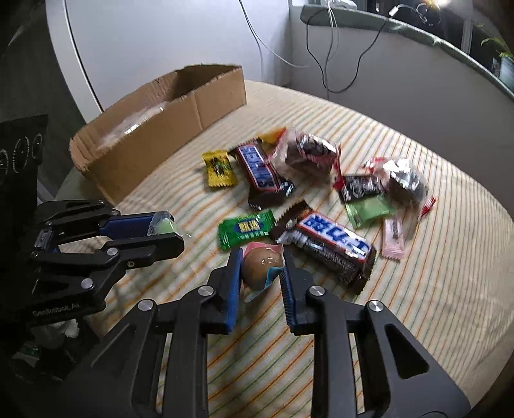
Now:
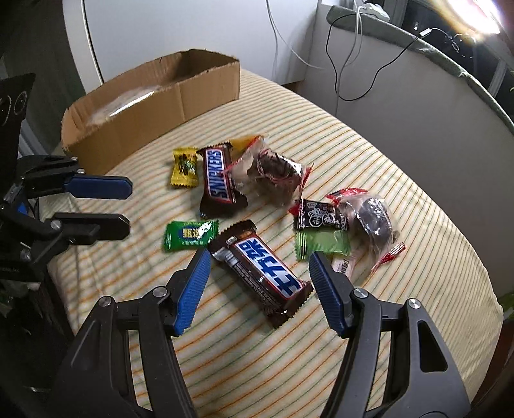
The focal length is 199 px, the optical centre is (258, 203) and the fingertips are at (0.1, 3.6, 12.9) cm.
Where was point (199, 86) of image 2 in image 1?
[210, 94]
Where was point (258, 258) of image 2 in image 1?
[325, 230]
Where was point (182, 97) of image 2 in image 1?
[198, 106]
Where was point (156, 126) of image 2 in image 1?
[174, 139]
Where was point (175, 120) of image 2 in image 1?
[193, 130]
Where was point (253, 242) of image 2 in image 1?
[316, 218]
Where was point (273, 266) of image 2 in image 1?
[341, 234]
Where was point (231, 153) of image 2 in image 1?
[264, 147]
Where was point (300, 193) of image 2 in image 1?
[338, 169]
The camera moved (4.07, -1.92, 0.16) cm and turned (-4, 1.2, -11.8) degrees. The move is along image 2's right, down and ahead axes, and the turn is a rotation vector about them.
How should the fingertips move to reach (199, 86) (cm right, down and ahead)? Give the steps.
Match in image 1: (210, 94)
Lens distortion: too large to triangulate
Estimated depth ≈ 20.8 cm
Right of the camera ≈ -7.3 cm
Down from the camera ≈ -14.4 cm
From the fingertips = (right, down, depth) − fingertips = (-7.3, -14.4, 20.8) − (0.1, 3.6, 12.9) = (-7.4, -18.0, 7.9) cm
Between the fingers? no
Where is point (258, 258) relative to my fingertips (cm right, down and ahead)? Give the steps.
Match in image 1: (325, 230)
Lens distortion: small
Without the rotation = (325, 230) rotated by (4, -1.2, 11.8) degrees = (314, 228)
Shift in x = 314 − 258 = 56 px
Pixels from centre = 314 − 258 = 56 px
Depth = (focal length × move right − pixels from centre × move ahead) / shift = (199 × 4.07 − 56 × 0.16) / 56 = (809.93 − 8.96) / 56 = 800.97 / 56 = 14.3 cm
Right of the camera = (x − centre x) × depth / focal length = (258 − 258) × 14.3 / 199 = 0.0 cm
Down from the camera = (y − centre y) × depth / focal length = (258 − 203) × 14.3 / 199 = 4.0 cm
From the fingertips = (right, down, depth) − fingertips = (0.0, 4.0, 14.3) − (0.1, 3.6, 12.9) = (-0.1, 0.4, 1.4) cm
Between the fingers? maybe
